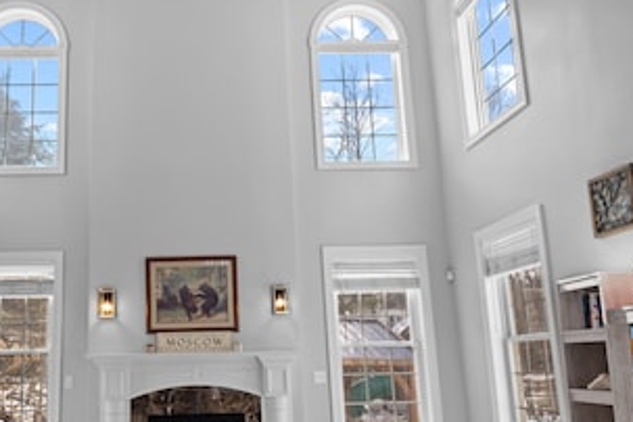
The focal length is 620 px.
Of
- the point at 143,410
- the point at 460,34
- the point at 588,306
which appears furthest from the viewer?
the point at 460,34

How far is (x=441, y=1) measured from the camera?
681 centimetres

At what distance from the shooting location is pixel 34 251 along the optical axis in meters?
5.70

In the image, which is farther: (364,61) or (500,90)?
(364,61)

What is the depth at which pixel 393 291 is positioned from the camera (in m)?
6.49

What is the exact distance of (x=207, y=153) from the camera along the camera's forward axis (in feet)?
20.4

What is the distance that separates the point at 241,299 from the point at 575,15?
137 inches

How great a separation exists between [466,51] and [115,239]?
383 cm

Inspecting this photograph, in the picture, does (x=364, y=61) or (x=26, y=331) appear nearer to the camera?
(x=26, y=331)

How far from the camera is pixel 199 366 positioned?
559 cm

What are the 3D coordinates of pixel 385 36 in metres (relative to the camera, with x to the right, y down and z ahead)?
(0.68, -1.89, 7.20)

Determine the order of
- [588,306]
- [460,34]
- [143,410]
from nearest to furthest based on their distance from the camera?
[588,306]
[143,410]
[460,34]

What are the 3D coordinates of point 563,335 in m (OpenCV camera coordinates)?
(1.52, 0.81, 4.30)

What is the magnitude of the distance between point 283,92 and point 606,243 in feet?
11.1

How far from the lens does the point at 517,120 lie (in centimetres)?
546

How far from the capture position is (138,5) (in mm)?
6461

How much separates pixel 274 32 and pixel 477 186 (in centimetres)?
260

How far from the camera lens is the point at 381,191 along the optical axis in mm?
6605

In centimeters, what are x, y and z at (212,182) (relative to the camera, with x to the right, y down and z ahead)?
(-107, -28, 616)

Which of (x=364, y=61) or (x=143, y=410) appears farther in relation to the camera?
(x=364, y=61)

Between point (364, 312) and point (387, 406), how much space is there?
0.94 m

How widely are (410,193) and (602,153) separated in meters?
2.39

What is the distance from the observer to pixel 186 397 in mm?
5527
